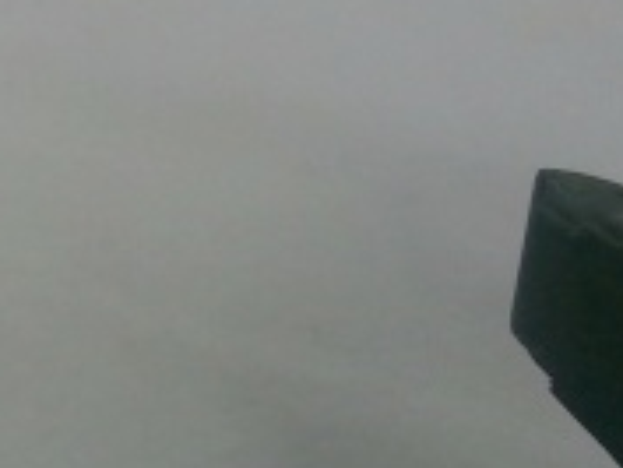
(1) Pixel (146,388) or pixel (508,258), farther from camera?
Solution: pixel (508,258)
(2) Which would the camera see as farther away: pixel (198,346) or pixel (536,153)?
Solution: pixel (536,153)
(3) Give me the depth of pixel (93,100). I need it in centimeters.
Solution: 17.5 centimetres
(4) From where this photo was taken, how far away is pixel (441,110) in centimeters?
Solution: 18.4 centimetres
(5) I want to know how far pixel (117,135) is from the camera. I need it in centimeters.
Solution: 17.0 centimetres
